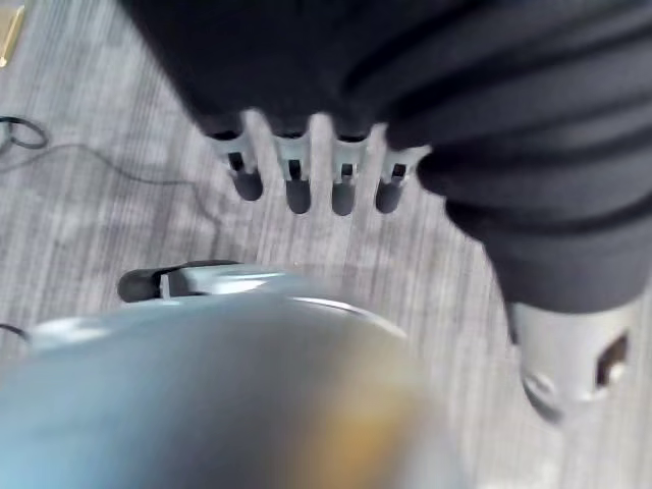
Prompt: Given the point at column 458, row 113 and the point at column 78, row 245, return the one farther from the camera.
Response: the point at column 78, row 245

Prompt: Which object lies further away from the lens, the point at column 622, row 469 or the point at column 341, row 48?
Response: the point at column 622, row 469

Prompt: Can you tell how far the point at column 238, row 102 is from the camera? A rough figure will do.
Response: about 74 mm

